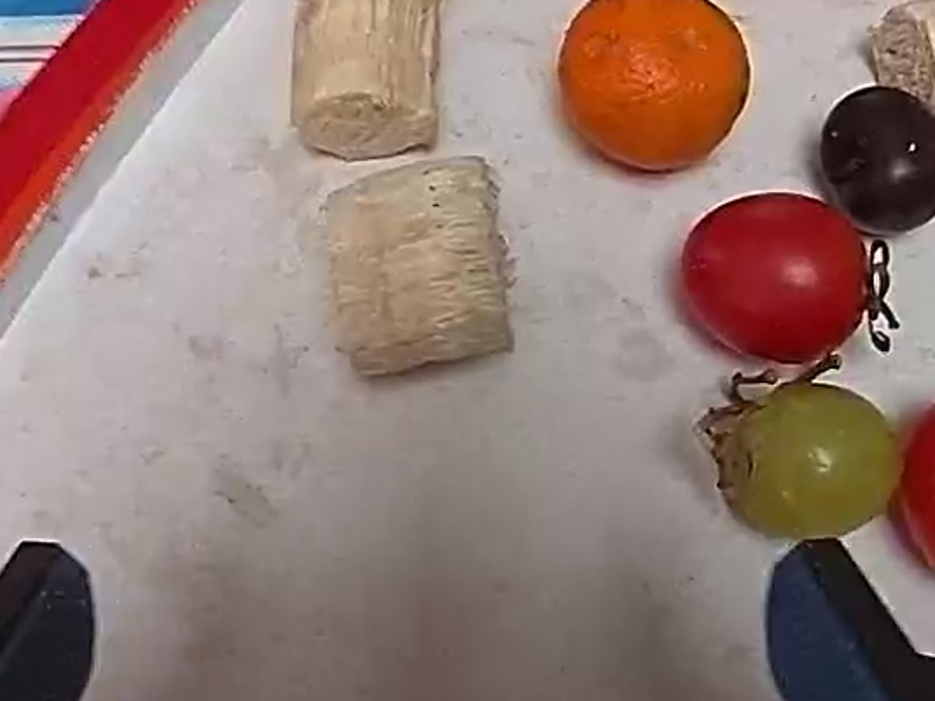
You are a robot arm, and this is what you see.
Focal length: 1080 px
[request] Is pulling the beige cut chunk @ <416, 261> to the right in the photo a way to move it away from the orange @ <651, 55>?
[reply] no
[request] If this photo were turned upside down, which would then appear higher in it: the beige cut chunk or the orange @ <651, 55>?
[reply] the beige cut chunk
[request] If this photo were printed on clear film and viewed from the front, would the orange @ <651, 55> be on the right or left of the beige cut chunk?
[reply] right
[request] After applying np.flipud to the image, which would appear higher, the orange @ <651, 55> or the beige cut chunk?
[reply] the beige cut chunk
